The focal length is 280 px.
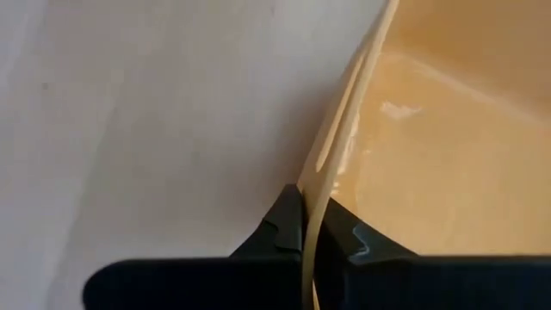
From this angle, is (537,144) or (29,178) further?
(537,144)

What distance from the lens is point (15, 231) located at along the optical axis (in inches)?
5.43

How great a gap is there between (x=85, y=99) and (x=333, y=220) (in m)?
0.14

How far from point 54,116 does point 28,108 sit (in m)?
0.01

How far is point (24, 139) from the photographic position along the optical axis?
0.462 feet

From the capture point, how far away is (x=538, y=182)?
17.3 centimetres

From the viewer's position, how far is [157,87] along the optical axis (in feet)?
0.51

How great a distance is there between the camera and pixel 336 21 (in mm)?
177

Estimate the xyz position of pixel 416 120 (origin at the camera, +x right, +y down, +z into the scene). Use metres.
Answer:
(0.083, -0.021, 0.165)

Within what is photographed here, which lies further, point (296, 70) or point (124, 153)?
point (296, 70)

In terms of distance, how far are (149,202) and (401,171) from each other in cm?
14.3

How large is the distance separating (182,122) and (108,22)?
0.221ft

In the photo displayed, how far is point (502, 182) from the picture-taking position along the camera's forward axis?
6.70 inches

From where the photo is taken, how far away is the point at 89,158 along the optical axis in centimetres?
14.6

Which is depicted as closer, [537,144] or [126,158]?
[126,158]

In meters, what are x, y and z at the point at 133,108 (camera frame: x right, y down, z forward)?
(-0.078, -0.025, 0.151)

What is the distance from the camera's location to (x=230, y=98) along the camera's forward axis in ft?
0.53
